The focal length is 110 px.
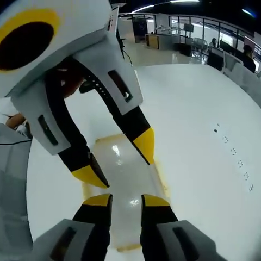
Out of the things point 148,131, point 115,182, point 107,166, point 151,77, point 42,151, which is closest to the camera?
point 148,131

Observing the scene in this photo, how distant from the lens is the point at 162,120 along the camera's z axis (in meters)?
0.304

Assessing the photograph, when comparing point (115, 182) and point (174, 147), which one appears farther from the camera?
point (174, 147)

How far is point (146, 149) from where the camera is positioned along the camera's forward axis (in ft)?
0.352

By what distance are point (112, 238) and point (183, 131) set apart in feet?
0.963

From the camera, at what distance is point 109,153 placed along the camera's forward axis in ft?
0.841

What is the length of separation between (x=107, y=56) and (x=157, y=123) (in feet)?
0.824

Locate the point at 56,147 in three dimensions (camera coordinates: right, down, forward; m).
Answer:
(-0.060, 0.013, 0.079)

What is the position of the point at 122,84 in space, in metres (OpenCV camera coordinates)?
(-0.005, -0.034, 0.079)

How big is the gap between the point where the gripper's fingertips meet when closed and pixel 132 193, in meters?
0.091

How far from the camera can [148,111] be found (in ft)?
1.089

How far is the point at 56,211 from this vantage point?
0.169 meters

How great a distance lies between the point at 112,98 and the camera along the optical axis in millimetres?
80

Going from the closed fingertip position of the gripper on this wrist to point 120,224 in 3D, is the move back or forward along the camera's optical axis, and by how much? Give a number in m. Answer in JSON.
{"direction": "forward", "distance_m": 0.035}

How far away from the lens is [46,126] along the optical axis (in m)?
0.071

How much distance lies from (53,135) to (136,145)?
2.81 inches

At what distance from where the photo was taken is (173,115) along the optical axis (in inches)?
12.41

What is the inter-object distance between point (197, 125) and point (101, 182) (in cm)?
29.1

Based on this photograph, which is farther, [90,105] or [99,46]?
[90,105]

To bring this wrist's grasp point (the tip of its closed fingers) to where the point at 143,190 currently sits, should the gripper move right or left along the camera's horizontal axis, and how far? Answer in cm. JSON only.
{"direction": "right", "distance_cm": 2.1}

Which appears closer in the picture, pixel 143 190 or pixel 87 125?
pixel 143 190

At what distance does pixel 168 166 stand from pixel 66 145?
0.669 feet

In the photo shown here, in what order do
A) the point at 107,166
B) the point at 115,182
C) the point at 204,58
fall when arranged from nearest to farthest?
the point at 115,182, the point at 107,166, the point at 204,58

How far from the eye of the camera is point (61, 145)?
0.079m

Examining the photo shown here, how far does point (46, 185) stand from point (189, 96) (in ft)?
1.733

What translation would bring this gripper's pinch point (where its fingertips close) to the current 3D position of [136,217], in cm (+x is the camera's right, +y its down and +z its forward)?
(0.9, 9.1, 4.2)

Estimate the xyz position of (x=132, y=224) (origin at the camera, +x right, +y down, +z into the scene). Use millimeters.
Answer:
(6, 169, 156)
